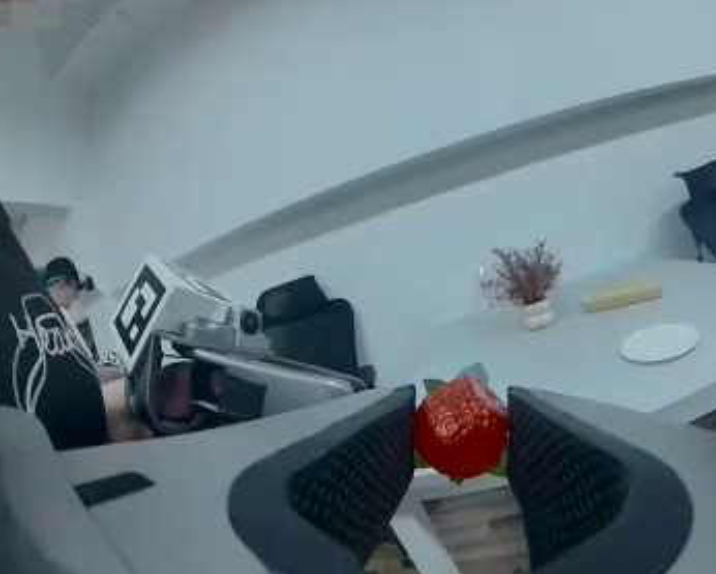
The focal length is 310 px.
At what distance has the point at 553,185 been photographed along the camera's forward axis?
3.636 ft

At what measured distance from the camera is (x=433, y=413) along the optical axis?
0.338 feet

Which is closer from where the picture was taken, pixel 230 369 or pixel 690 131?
pixel 230 369

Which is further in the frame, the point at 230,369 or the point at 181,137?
the point at 181,137

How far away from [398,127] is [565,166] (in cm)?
76.0

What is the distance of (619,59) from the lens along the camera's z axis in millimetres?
780

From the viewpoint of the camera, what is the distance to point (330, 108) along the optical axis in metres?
1.31

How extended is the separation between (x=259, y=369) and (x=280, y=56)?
5.643 ft

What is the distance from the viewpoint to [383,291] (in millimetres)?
1478

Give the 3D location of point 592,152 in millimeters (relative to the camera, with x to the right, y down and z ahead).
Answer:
(992, -583, 1012)

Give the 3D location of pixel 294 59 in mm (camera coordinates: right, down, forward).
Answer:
(-378, -1081, 1352)

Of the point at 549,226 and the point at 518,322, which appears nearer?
the point at 518,322

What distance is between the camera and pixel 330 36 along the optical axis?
1.27 m

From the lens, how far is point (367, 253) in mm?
1482

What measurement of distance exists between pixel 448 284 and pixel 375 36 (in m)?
1.20

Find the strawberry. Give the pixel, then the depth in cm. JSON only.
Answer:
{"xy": [460, 429], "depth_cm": 9.7}

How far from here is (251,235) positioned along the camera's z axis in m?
1.72

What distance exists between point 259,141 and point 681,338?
1741mm
